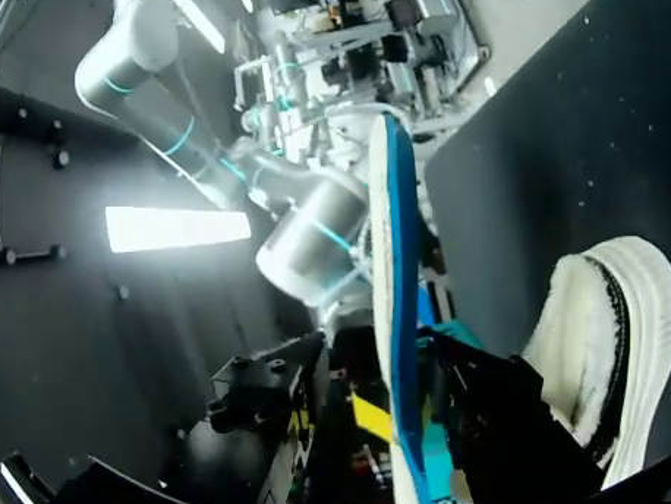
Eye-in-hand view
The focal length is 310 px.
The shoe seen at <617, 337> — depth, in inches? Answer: About 4 in.
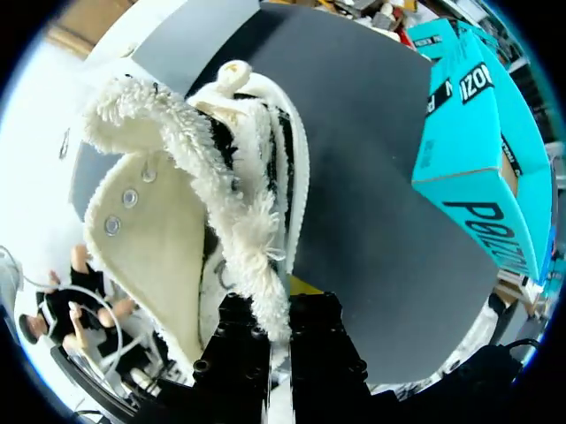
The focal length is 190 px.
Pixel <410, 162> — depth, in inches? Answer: About 9 in.
